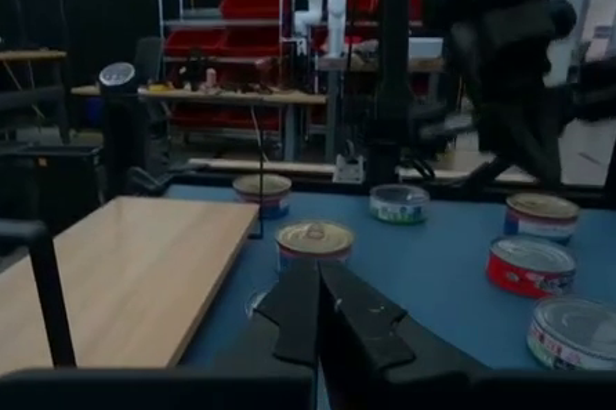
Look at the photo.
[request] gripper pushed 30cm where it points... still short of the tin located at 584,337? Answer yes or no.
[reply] no
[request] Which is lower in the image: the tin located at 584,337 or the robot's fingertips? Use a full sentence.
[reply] The tin located at 584,337 is lower in the image.
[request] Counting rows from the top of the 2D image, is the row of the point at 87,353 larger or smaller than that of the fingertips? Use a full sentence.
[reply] The row number is larger for the point at 87,353.
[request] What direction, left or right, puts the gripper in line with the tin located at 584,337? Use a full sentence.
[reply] With the gripper as reference, the tin located at 584,337 sits to the right.
